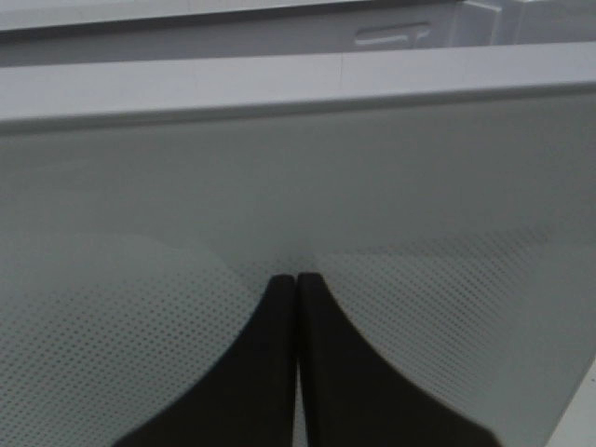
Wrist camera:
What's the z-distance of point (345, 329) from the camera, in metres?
0.090 m
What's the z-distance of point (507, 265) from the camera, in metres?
0.138 m
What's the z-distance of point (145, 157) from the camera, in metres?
0.099 m
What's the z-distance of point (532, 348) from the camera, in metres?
0.161 m
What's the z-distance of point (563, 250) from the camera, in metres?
0.139 m
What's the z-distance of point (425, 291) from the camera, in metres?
0.136 m
